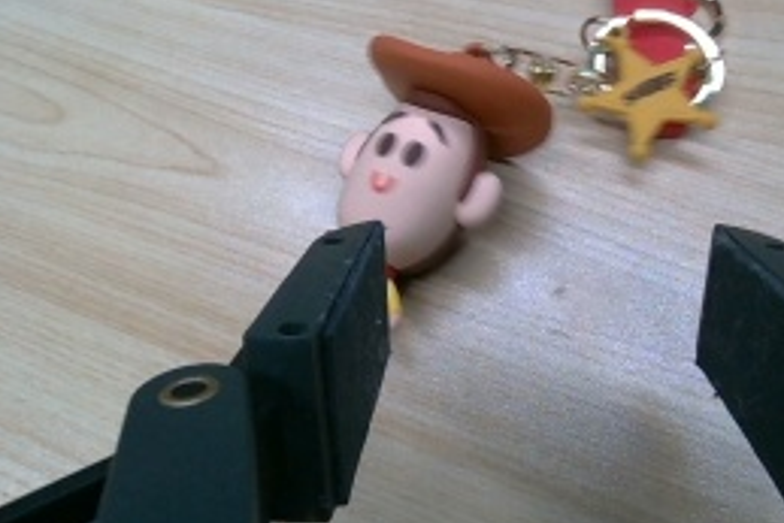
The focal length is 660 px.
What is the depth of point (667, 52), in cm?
15.4
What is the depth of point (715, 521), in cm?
11.1
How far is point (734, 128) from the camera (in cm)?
15.2
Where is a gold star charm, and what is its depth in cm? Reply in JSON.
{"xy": [646, 101], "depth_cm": 14.4}
